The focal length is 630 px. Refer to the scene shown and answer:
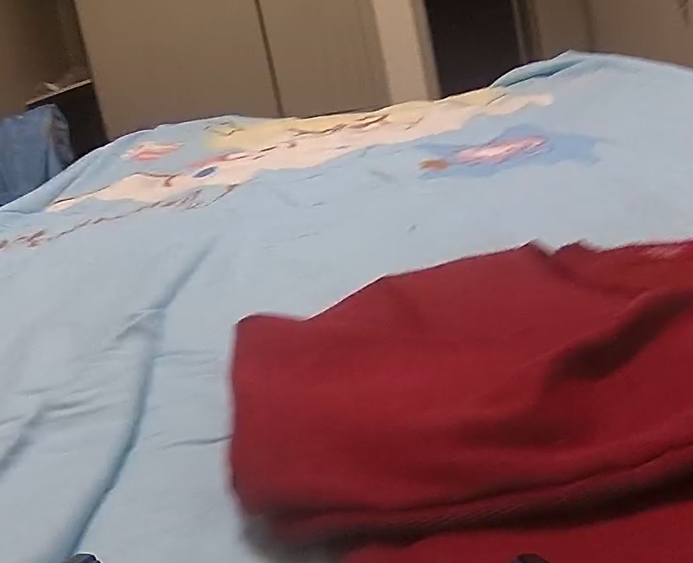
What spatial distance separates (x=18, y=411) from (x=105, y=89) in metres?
2.81

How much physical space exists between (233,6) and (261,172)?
2056 millimetres

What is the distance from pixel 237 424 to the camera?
0.22 m

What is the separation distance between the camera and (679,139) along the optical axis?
0.68m

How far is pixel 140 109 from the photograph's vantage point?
2781 mm

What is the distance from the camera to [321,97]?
277.3 centimetres

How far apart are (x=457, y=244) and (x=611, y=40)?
100.29 inches

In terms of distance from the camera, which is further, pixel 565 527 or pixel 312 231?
pixel 312 231

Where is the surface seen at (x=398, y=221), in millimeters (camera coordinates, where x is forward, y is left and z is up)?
(533, -44, 51)

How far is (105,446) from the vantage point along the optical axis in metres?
0.26

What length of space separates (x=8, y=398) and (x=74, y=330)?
93mm

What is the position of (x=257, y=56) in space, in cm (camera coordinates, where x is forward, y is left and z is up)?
(270.7, 37.9, 102.3)

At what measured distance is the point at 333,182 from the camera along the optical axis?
0.74 metres

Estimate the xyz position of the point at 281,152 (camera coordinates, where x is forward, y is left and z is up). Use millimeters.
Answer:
(1076, 109, 225)

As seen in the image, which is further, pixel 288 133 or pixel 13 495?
pixel 288 133

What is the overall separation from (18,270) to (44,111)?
2053 mm

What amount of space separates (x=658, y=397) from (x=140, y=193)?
38.44 inches

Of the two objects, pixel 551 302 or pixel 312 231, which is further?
pixel 312 231

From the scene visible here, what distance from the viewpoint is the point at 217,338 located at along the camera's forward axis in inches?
14.51

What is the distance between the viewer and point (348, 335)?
0.996 feet

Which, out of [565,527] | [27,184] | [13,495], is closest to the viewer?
[565,527]

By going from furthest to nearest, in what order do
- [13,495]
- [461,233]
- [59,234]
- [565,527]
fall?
[59,234] → [461,233] → [13,495] → [565,527]

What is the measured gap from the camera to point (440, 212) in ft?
1.79
